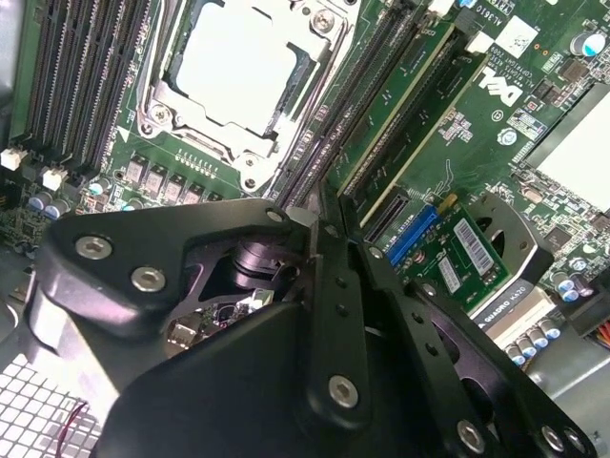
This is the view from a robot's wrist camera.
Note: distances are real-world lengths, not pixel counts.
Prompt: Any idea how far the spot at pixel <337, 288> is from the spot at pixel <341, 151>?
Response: Approx. 3.9 inches

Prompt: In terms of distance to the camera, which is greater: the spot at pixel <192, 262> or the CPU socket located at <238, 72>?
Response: The CPU socket located at <238, 72>

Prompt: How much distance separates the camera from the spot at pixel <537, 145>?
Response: Approx. 6.8 inches

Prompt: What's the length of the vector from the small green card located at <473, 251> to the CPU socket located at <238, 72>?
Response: Approx. 4.8 inches

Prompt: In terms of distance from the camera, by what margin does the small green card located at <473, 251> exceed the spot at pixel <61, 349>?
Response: Approx. 3.1 inches

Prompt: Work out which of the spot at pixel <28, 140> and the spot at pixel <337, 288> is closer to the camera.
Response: The spot at pixel <337, 288>

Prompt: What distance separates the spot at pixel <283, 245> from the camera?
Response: Approx. 4.7 inches

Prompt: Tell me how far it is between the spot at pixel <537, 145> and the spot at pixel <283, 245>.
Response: Approx. 5.3 inches

